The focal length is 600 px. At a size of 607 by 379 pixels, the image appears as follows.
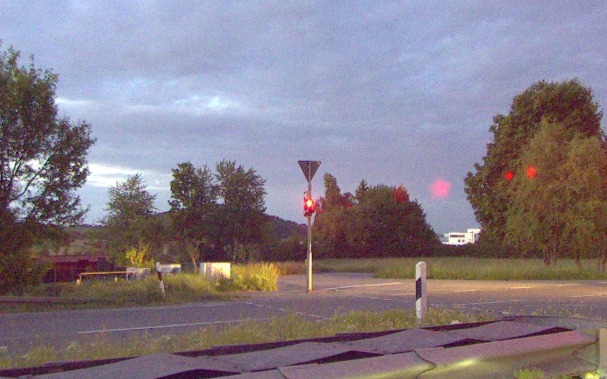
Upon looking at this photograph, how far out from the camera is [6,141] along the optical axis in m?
15.8

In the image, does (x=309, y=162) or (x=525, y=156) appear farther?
(x=525, y=156)

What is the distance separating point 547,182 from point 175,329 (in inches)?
1189

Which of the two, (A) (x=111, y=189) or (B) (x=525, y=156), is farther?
(A) (x=111, y=189)

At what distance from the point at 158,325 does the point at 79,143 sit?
8.76 meters

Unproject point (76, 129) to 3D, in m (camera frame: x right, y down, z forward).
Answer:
(-6.44, -1.65, 16.45)

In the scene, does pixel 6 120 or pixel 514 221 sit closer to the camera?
pixel 6 120

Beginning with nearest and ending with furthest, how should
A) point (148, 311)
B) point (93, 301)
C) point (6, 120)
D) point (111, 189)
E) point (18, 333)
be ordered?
point (18, 333)
point (148, 311)
point (93, 301)
point (6, 120)
point (111, 189)

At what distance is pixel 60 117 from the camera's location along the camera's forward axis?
650 inches

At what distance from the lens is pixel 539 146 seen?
35.8 meters

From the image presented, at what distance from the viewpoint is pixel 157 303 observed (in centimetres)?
1491

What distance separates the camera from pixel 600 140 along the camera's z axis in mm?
40640

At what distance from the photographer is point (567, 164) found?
3459 centimetres

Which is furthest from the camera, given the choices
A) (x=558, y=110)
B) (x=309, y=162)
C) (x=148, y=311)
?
(x=558, y=110)

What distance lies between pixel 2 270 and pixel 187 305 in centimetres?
575

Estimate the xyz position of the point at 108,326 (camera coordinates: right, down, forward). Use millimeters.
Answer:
(-3616, 2440, 10642)

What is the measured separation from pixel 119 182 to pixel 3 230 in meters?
58.3

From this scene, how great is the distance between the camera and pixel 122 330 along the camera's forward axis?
389 inches

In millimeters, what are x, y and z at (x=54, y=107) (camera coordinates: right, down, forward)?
(-6762, -2151, 15697)

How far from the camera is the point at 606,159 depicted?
34.9 meters

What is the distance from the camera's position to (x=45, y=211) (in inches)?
721

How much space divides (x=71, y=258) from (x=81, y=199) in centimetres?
4596

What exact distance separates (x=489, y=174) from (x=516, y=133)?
3.30 m
